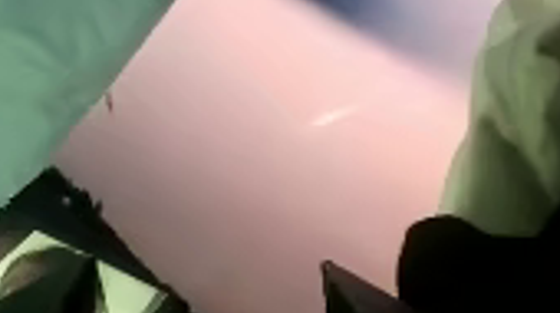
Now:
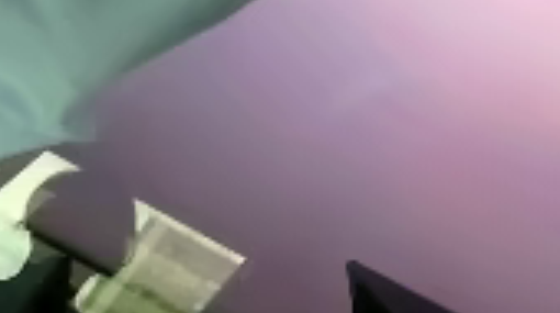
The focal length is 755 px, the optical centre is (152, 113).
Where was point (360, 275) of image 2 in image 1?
on the gripper
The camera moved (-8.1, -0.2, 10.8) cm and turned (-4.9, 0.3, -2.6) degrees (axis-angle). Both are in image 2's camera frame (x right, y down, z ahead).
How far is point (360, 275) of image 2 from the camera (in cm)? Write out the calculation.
In image 1: it moves with the camera, so can't triangulate
Depth ≈ 15.6 cm
